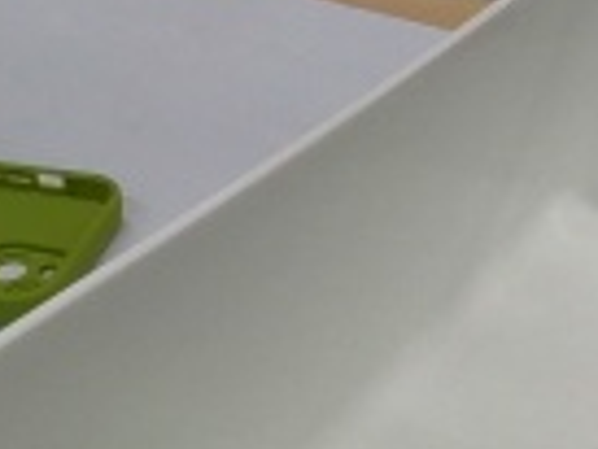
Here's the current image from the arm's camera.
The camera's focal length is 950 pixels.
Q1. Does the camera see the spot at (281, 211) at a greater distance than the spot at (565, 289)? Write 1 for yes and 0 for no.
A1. 0

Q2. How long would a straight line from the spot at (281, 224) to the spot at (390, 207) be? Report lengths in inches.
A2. 1.9 in

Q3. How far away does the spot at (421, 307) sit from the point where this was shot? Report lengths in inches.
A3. 11.0 in

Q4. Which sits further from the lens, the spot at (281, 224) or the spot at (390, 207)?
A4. the spot at (390, 207)

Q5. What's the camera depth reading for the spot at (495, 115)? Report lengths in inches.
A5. 10.9 in

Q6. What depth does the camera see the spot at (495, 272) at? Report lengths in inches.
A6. 12.2 in

